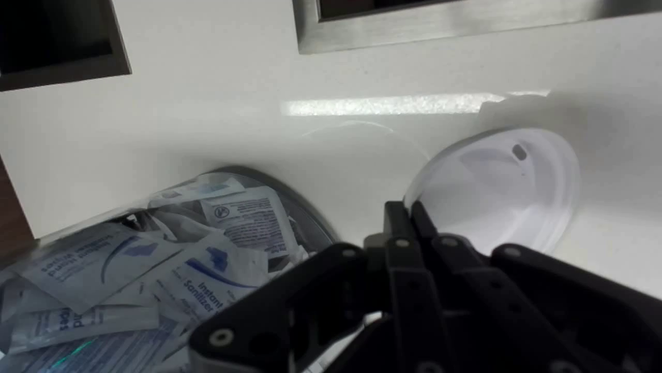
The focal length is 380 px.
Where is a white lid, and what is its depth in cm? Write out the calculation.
Location: (509, 195)
Edges: (406, 193), (578, 189)
Span in pixels = √((578 - 406)² + (193 - 189)²) = 172 px
Actual span ≈ 8.2 cm
Distance = focal length · actual span / span in pixels = 380 · 8.2 / 172 = 18.1 cm
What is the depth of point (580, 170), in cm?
18.0
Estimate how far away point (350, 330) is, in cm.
12.2
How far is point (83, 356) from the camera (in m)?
0.154
